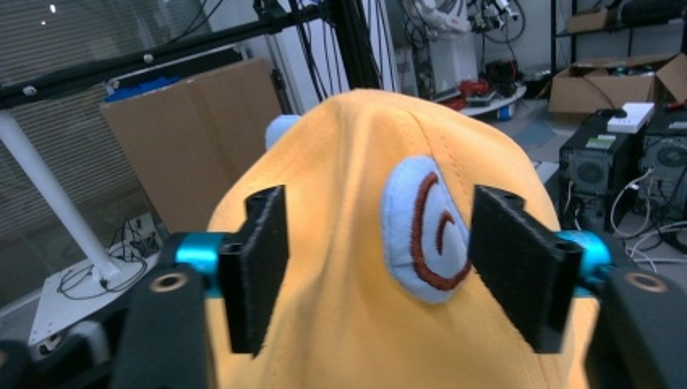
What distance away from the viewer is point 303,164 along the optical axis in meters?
0.149

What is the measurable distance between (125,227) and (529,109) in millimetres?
2914

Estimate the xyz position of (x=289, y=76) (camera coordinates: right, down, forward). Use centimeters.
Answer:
(-26.8, -57.8, 174.0)

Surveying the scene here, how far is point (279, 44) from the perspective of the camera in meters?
1.648

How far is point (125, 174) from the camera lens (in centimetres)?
206.3

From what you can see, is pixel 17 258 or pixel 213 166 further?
pixel 17 258

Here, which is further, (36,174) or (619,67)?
(619,67)

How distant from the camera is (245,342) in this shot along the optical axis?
0.255ft

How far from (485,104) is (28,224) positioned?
292.8 centimetres

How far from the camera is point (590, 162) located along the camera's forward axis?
1221 millimetres

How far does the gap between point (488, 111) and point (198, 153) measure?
1961mm

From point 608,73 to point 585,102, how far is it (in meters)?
0.235

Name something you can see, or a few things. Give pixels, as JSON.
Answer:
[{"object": "brown spiral", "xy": [425, 235]}]

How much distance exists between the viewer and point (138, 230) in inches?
77.66

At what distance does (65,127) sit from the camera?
6.085ft

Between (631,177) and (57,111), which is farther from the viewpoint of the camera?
(57,111)

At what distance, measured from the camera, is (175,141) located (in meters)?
1.576

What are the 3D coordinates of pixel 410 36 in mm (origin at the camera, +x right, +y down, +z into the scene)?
(537, -1258, 2806)
